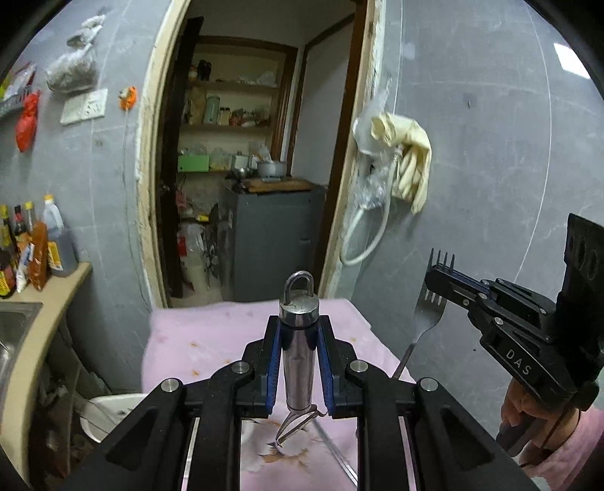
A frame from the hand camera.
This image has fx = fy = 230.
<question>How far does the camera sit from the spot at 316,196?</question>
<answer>Approx. 47.4 inches.</answer>
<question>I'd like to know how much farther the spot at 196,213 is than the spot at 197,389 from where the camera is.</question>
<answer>Approx. 67.5 inches.</answer>
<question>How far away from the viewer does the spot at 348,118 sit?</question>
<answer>Approx. 28.9 inches.</answer>
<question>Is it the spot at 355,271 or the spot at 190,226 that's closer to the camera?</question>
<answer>The spot at 355,271.</answer>
